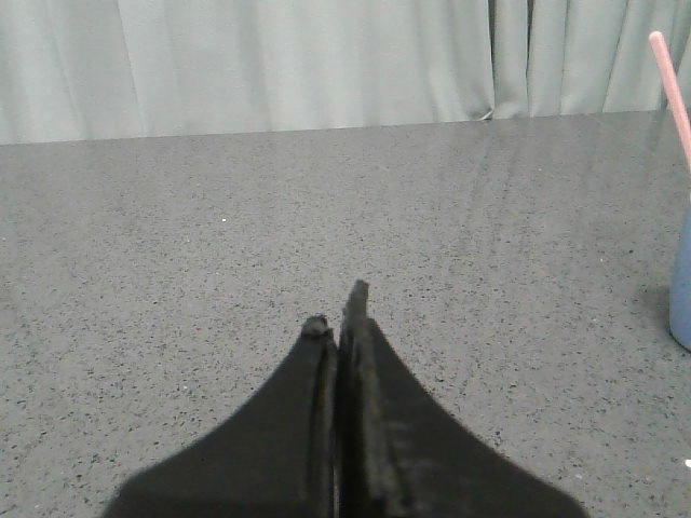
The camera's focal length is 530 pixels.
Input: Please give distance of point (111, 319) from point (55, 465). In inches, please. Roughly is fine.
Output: About 5 inches.
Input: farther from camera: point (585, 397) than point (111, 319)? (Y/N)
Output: N.
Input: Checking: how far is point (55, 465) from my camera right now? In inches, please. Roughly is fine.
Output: About 12 inches.
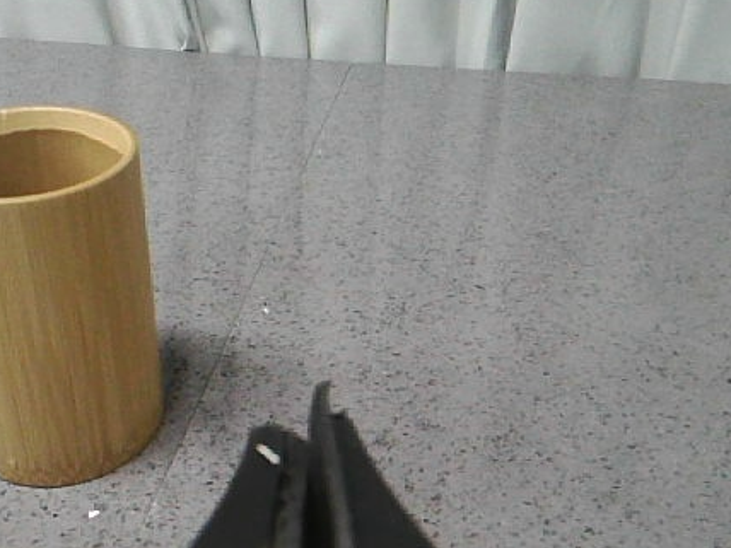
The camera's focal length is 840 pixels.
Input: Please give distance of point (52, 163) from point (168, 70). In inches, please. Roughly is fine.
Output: About 17 inches.
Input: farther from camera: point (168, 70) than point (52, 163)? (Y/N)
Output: Y.
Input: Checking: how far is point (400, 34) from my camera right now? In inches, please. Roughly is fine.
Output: About 30 inches.
